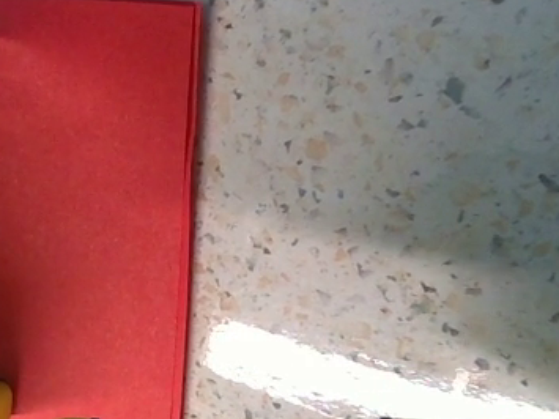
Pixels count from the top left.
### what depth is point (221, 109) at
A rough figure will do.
13 centimeters.

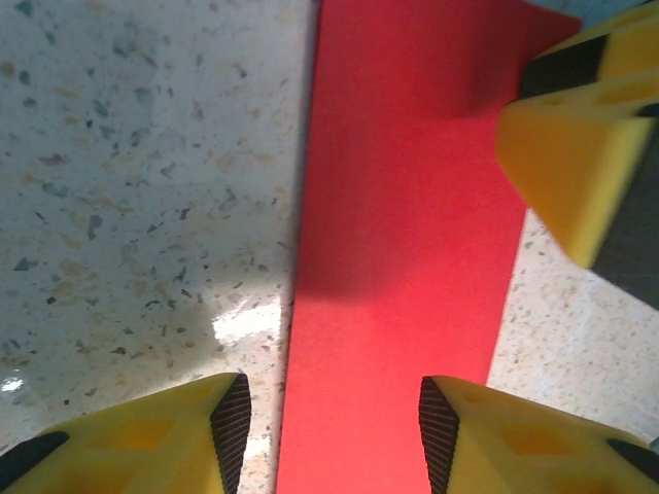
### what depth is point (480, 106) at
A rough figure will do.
12 centimeters.

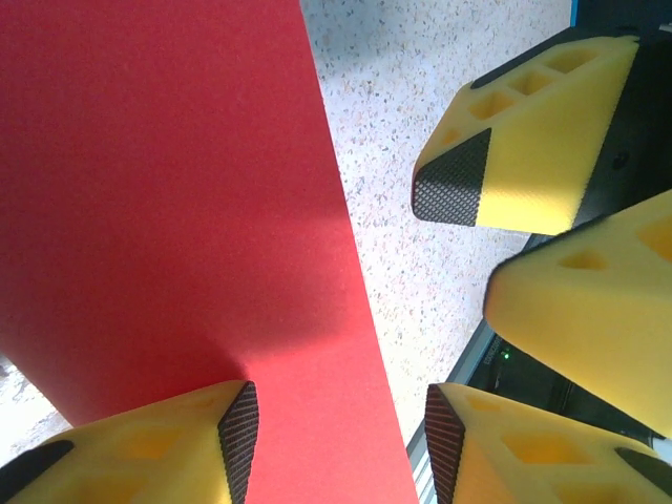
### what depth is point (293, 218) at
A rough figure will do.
8 centimeters.

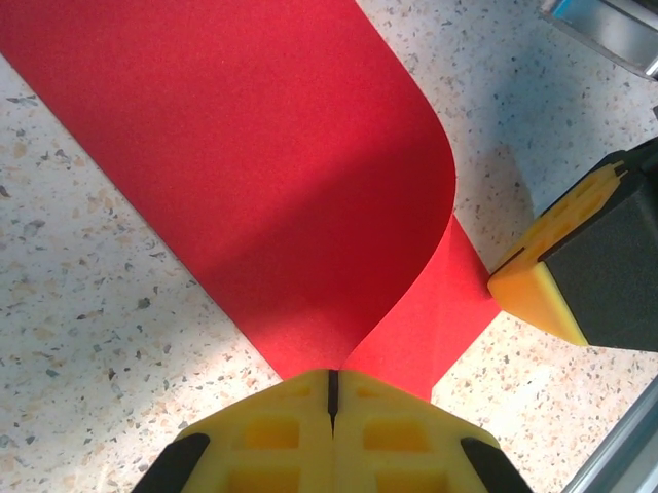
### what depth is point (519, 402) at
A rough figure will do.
19 centimeters.

